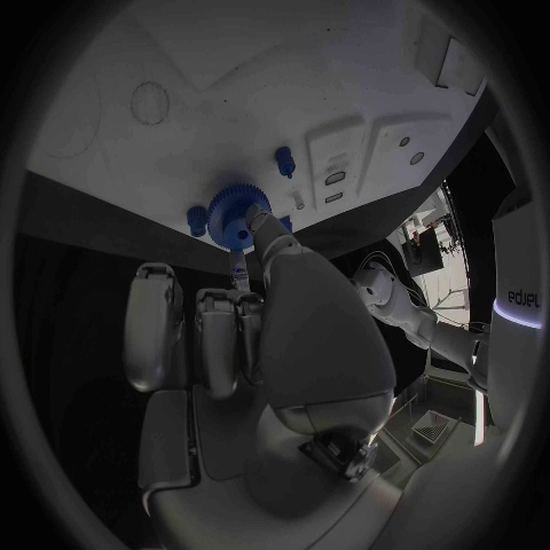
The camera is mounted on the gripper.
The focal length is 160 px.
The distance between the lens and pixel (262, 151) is 11 centimetres.
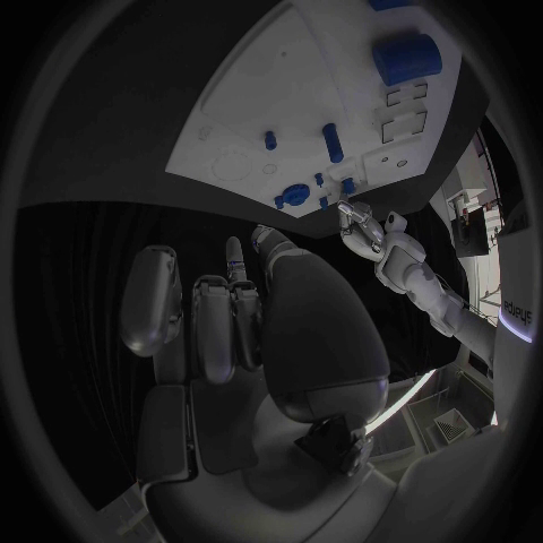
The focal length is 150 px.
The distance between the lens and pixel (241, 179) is 24 centimetres.
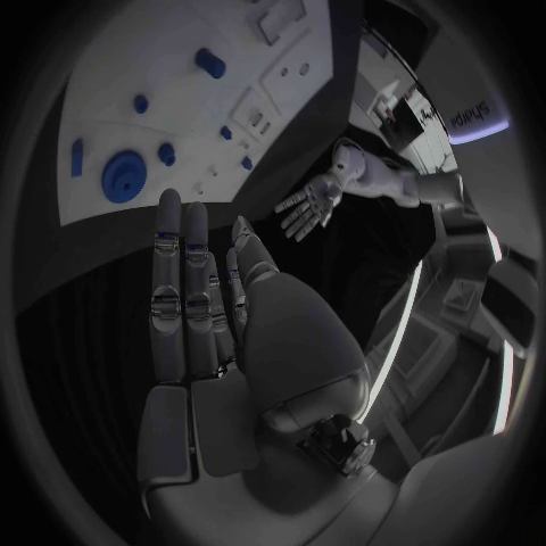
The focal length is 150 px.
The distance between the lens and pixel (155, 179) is 17 centimetres.
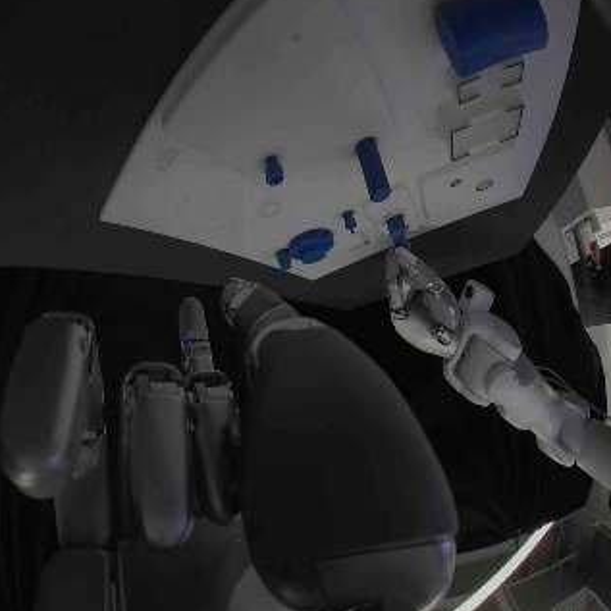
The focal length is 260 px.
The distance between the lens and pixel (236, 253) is 33 centimetres.
